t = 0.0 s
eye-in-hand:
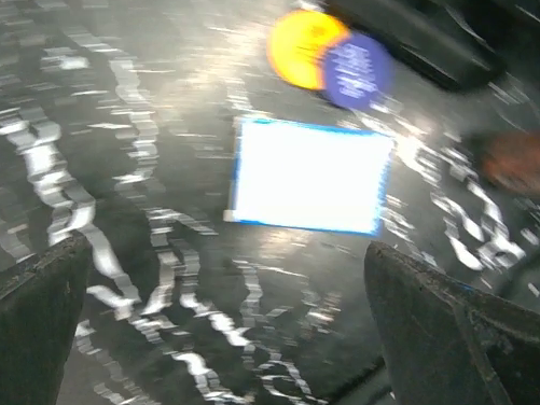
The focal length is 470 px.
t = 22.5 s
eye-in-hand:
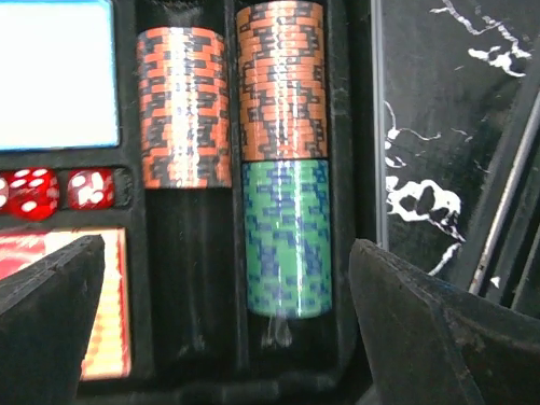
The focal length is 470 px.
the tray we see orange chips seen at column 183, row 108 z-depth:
19.1 cm.
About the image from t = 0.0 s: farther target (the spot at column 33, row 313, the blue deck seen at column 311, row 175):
The blue deck seen at column 311, row 175.
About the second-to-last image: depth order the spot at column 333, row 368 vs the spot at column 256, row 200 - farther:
The spot at column 333, row 368.
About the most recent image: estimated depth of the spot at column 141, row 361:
20.9 cm.
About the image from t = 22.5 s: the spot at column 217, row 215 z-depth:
23.0 cm.
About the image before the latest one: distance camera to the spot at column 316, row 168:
28.9 cm.
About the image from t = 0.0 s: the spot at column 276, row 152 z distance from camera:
28.4 cm.
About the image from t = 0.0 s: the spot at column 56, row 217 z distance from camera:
28.9 cm.
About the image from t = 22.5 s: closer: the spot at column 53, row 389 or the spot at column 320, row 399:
The spot at column 53, row 389.
